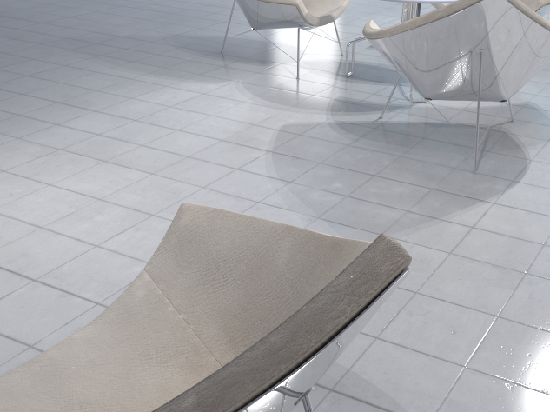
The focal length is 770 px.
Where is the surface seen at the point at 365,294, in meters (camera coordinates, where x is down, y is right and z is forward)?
(0.10, 0.11, 0.91)

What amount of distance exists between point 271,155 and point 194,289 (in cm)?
175

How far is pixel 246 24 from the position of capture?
5748mm

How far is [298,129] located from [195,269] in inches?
80.8

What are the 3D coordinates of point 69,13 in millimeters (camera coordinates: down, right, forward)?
(-1463, -1554, 5999)

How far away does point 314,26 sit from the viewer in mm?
4416

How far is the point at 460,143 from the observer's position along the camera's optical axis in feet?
11.3

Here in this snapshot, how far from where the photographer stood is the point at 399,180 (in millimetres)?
3056

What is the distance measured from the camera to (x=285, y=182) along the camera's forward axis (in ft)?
9.95

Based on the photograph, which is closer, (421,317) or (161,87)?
(421,317)

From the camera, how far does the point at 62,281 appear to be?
233 centimetres

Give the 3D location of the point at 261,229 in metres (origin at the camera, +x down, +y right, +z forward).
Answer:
(0.05, -0.03, 1.61)

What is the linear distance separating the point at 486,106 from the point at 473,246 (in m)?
1.64

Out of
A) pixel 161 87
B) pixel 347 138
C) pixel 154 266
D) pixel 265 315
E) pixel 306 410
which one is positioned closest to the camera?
pixel 306 410

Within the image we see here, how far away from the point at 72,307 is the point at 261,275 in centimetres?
85

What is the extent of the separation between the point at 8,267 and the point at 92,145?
1074mm

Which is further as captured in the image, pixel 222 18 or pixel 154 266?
pixel 222 18

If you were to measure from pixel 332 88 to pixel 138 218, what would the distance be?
1.85 metres

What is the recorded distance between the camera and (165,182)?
119 inches

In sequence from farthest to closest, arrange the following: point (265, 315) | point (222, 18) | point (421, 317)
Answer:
point (222, 18), point (421, 317), point (265, 315)

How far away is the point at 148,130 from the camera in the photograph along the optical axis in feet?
11.7

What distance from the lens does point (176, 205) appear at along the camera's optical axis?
282cm

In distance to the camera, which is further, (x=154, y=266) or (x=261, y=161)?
(x=261, y=161)
